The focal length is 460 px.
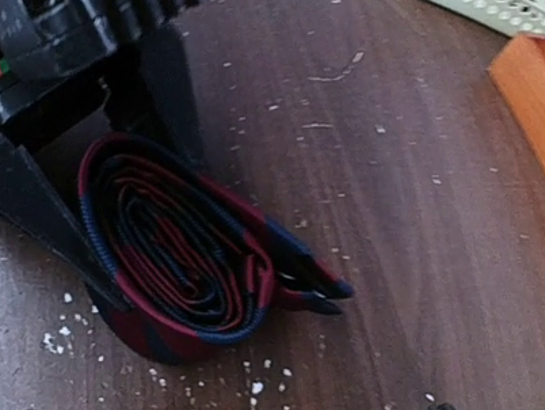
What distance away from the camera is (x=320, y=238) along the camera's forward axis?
0.768 feet

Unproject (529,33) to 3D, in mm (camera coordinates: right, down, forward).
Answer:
(211, -136, 317)

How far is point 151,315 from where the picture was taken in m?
0.138

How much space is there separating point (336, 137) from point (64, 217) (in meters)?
0.173

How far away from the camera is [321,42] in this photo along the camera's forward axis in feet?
0.994

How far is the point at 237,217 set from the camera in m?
0.163

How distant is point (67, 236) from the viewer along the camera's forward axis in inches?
5.43

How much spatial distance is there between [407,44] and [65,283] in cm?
29.2

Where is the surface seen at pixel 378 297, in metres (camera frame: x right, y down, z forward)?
(0.055, 0.047, 0.229)

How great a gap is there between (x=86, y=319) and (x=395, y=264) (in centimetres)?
15.7

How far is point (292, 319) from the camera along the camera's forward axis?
210 millimetres

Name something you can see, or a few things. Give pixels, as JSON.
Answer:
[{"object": "rolled tie", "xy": [197, 265]}]

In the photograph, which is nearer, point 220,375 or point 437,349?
point 220,375

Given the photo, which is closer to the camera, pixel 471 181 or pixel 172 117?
pixel 172 117

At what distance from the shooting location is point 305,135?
0.261 metres

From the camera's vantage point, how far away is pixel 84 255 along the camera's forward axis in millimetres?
142

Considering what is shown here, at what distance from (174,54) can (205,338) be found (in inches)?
3.90

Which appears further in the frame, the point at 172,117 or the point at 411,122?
the point at 411,122
